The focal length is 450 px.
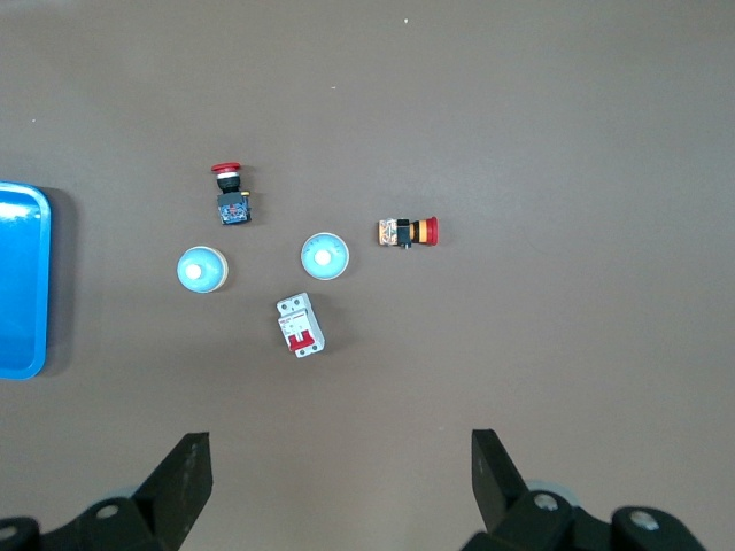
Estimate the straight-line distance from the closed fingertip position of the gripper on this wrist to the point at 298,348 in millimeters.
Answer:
399

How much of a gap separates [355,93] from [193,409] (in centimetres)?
49.4

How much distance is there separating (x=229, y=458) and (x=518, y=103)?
0.639 metres

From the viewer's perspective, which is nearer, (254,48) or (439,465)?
(254,48)

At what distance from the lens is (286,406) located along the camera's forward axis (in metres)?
0.632

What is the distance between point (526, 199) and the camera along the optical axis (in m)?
0.603

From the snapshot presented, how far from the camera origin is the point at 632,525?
0.309 feet

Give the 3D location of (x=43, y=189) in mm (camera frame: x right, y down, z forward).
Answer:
(-448, -120, 602)

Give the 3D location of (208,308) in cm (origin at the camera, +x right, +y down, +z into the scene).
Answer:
(-22.5, 4.3, 61.9)

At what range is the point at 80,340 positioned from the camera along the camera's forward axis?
2.043ft

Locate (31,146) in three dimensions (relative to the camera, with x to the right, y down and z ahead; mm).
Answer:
(-459, -178, 597)

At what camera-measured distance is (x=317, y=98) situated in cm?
59.0

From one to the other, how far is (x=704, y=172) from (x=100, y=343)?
869mm

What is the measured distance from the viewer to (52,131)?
59.5 centimetres

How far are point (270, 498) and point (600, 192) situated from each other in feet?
2.089

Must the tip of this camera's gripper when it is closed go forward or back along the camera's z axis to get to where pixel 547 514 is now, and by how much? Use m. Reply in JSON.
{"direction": "back", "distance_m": 0.064}

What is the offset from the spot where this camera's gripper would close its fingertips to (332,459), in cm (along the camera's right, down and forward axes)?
(-4.3, 20.4, 47.5)

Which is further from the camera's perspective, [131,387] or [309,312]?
[131,387]

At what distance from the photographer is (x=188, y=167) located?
0.599m

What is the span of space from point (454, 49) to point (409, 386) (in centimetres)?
46.1

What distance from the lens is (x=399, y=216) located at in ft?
1.987

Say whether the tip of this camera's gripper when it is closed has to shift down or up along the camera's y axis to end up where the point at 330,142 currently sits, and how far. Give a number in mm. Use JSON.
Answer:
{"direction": "up", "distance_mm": 240}

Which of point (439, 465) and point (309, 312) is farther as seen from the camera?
point (439, 465)

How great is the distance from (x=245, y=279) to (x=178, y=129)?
8.69 inches

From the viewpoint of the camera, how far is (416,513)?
647 millimetres
